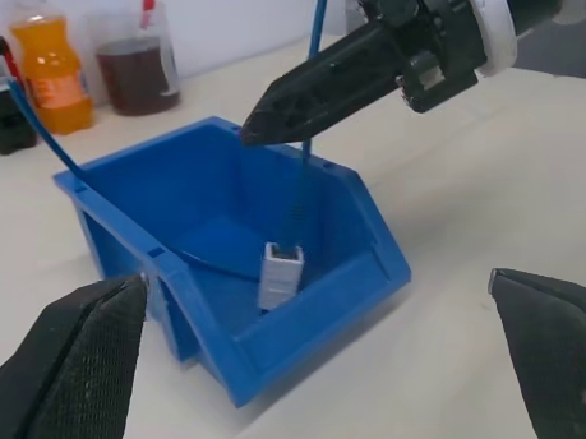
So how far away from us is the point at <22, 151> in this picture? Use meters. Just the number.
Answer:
0.600
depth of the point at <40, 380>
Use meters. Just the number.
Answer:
0.061
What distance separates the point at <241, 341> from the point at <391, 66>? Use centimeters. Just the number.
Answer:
13.7
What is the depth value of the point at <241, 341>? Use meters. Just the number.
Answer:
0.224
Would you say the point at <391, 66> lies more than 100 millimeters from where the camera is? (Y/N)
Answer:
Y
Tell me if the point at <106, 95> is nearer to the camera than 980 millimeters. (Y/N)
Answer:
Y
